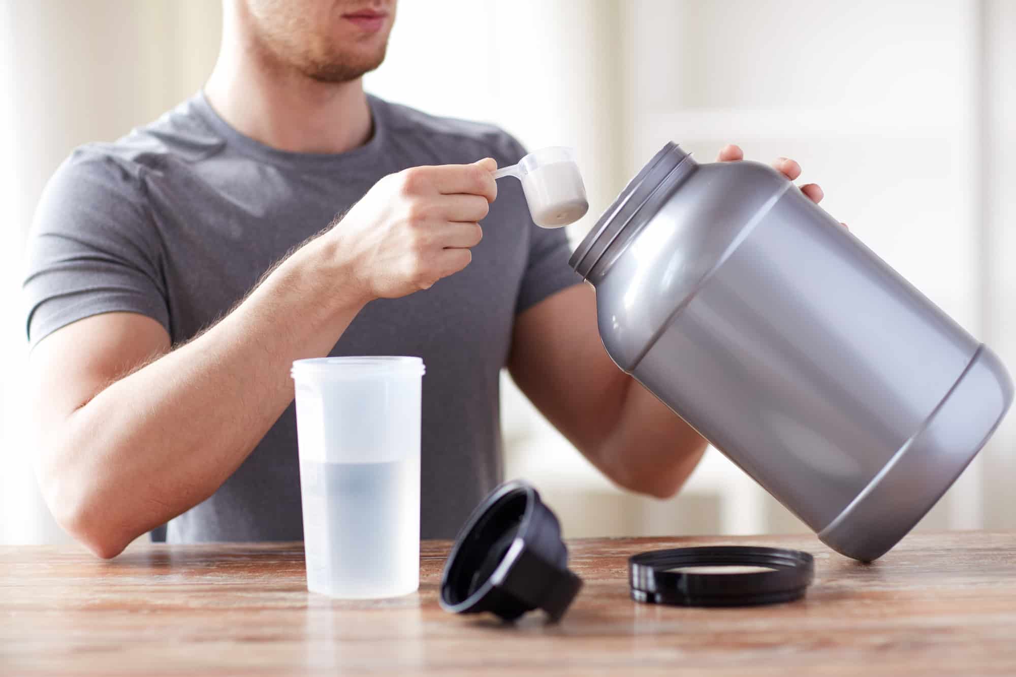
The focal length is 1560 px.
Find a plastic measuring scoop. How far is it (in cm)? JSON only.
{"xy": [550, 186], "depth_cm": 119.1}
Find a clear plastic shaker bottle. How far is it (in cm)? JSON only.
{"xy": [358, 473], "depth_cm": 111.3}
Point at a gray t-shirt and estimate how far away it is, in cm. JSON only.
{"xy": [235, 228], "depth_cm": 167.0}
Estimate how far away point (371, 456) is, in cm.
111.6
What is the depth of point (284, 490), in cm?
165.9
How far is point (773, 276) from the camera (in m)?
1.086
